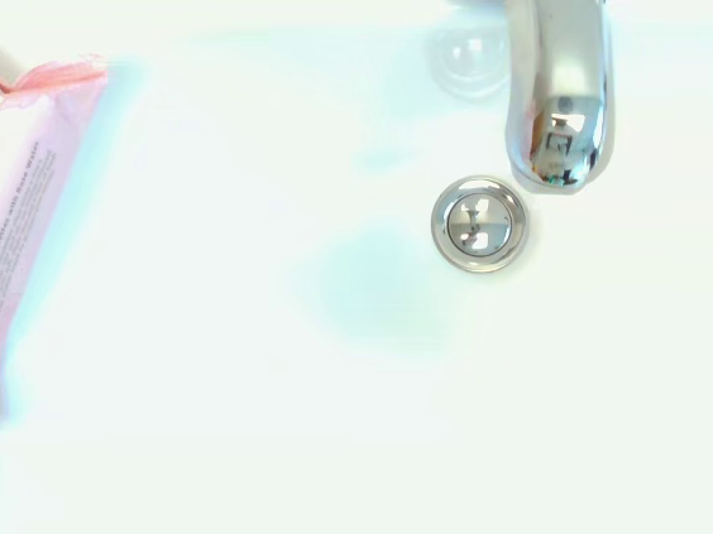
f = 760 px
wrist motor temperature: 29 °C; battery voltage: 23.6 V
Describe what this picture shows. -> A bright, washed-out view down into a white sink shows a shiny metal faucet, a round metal drain, and part of a pink package at the left edge.
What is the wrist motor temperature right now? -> 29 °C
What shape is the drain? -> The drain is round, with a circular rim around a circular center.
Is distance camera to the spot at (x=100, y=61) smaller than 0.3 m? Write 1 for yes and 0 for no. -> 0
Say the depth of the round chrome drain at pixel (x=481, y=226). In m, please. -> 0.476 m
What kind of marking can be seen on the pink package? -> It has lines of small printed text running along it.
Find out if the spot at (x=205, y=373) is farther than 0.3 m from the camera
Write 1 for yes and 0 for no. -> 1
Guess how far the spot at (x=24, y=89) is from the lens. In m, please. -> 0.483 m
